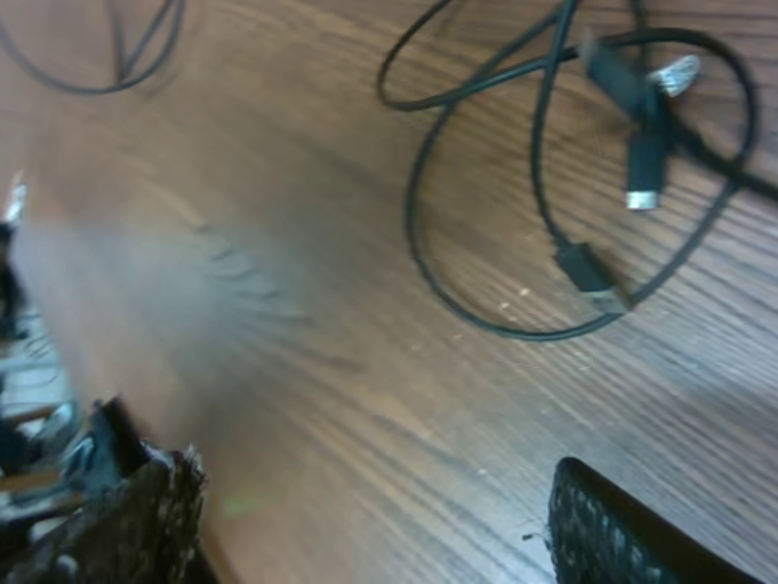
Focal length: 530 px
<question>Move the jaws to point at the black USB plug located at (577, 261): how far each way? Round it. Reply in plain English.</question>
<answer>The gripper is lined up with the black USB plug located at (577, 261) once it moves 7 centimetres to the right and 0 centimetres up.</answer>
